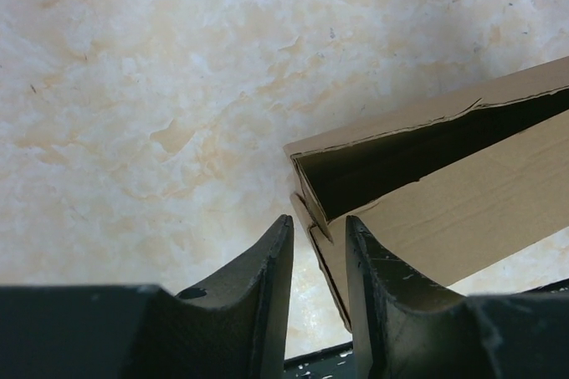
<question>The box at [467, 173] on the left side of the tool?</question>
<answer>No.</answer>
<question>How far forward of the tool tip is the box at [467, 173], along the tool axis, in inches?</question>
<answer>1.7in.</answer>
